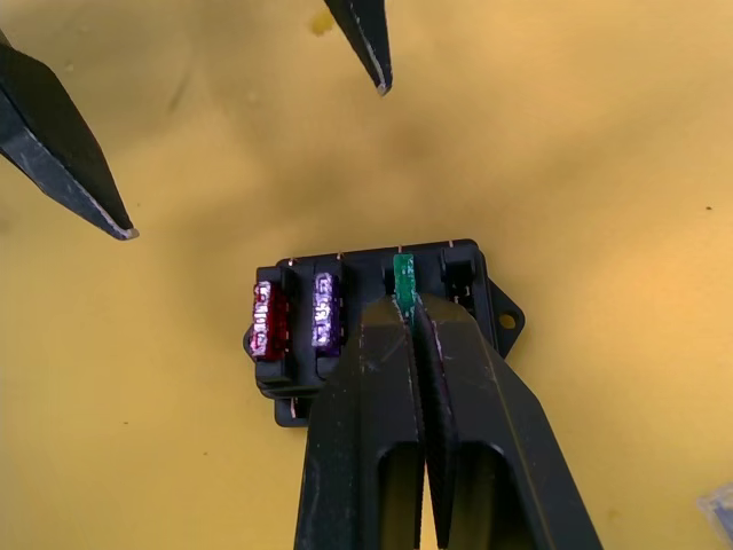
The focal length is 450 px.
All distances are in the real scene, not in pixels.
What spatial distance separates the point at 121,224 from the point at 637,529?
145mm

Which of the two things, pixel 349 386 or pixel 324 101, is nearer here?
pixel 349 386

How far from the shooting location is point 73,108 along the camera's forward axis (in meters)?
0.12

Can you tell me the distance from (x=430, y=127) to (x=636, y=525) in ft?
0.43

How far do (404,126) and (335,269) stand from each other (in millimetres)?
63

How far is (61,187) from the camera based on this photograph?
10.1 centimetres

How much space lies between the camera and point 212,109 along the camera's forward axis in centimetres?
18.1

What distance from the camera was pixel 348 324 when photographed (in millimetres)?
127

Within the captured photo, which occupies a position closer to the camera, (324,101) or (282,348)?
(282,348)

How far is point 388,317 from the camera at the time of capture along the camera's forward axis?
0.264ft

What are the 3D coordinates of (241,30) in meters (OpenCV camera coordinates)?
(-0.054, -0.103, 0.191)

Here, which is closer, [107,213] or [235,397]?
[107,213]

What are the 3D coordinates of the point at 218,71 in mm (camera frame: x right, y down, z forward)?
(-62, -83, 187)

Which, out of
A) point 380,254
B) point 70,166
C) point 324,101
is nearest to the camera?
point 70,166

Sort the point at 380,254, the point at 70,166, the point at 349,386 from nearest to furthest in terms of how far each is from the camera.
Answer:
the point at 349,386 → the point at 70,166 → the point at 380,254

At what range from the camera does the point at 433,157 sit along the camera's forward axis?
15.4cm

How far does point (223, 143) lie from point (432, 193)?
0.08m

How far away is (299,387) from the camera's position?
0.12 metres

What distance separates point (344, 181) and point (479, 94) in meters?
0.06

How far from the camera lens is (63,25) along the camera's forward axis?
0.22m

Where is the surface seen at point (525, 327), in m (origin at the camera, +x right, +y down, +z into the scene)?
(0.045, 0.016, 0.130)

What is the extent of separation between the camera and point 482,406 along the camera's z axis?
6.3 centimetres

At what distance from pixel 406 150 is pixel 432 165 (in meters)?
0.01
